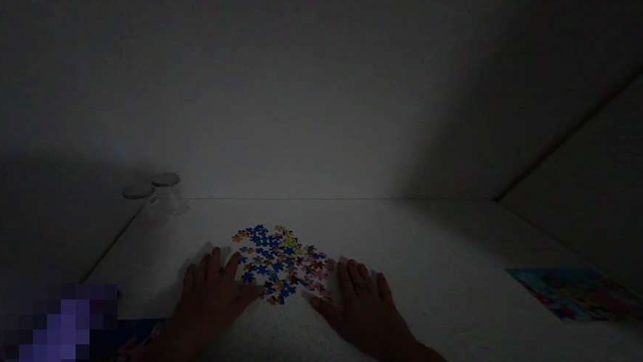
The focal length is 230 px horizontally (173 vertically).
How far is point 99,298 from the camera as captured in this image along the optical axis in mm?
279

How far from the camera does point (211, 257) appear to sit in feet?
1.178

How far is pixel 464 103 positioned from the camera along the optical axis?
2.049 feet

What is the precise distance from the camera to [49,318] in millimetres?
208

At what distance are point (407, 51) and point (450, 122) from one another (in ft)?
0.768

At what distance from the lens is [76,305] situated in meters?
0.237

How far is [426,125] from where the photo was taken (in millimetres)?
640

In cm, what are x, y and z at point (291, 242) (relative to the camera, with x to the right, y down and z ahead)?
(-6.2, 16.6, 45.5)

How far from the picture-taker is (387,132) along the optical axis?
64.7 cm

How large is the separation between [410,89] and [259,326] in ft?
2.282

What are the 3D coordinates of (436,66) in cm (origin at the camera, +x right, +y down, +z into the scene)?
(24.2, -33.6, 59.7)

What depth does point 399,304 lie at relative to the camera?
68.2cm

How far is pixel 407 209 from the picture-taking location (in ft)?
2.256

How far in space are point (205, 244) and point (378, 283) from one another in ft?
1.043

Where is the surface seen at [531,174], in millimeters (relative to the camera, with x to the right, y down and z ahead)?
(457, -17, 652)
